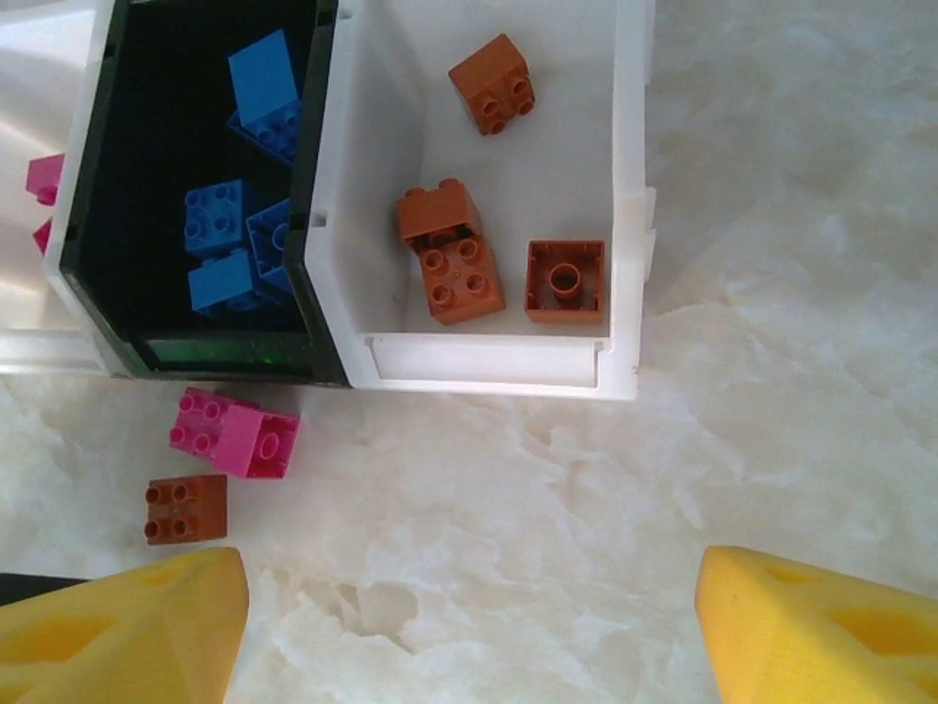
Suppose the camera were aimed squarely at the blue brick located at <261, 66>. Which way, left or right, should it pan to center the orange brick located at <493, 79>? Answer: Right
Looking at this photo directly, which side of the picture is the blue brick located at <261, 66> on, left or right? Answer: Left
